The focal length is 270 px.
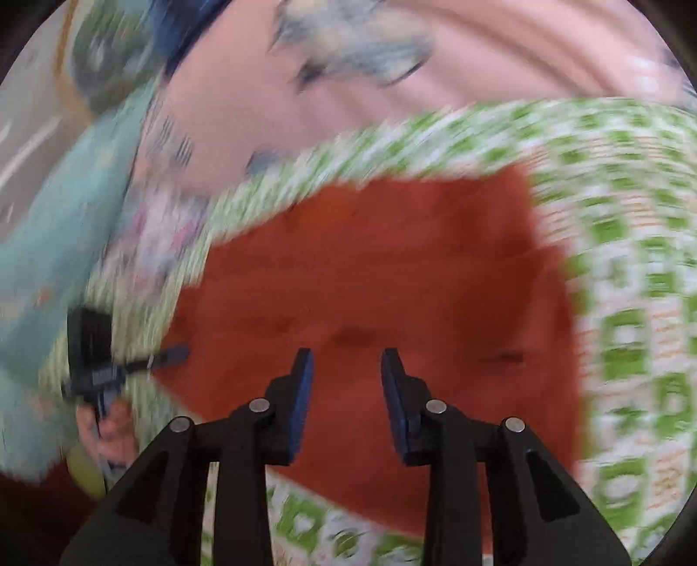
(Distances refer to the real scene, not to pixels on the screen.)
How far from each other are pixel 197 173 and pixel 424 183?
0.517 m

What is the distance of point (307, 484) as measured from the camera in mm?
153

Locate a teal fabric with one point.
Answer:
(56, 239)

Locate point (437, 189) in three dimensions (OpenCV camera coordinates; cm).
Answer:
(9.4, -10.0, 25.0)

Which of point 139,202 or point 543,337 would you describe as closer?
point 543,337

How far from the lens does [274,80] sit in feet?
0.977

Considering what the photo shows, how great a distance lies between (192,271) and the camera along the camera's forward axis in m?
0.509

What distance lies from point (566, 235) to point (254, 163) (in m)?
0.503

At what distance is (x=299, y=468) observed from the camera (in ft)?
0.537

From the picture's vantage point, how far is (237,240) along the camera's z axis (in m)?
0.428

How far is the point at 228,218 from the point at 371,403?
18.95 inches

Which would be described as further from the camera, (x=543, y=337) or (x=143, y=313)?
(x=143, y=313)

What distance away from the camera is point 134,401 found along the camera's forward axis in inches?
14.04

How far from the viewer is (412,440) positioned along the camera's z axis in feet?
0.227

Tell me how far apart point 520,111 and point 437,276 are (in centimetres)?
22.8

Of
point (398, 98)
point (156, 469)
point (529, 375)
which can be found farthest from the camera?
point (398, 98)

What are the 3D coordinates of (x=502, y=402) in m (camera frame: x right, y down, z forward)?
(0.090, 0.066, 0.123)

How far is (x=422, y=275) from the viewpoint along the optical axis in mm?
215
